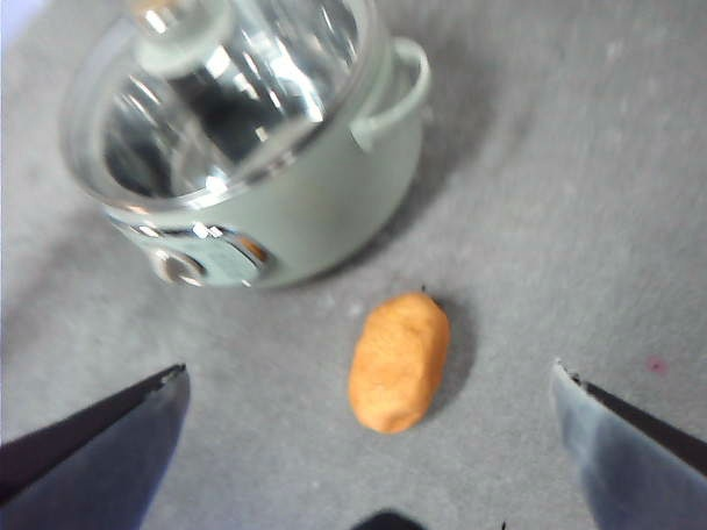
**The gripper must shift which way to line up with the potato at pixel (400,363), left or right?**
Right, as far as I can tell.

**Measured only along the gripper's pointing direction, how far away from the fingertips is the potato at pixel (400,363)? (Unit: cm)**
I'd say 16.0 cm.

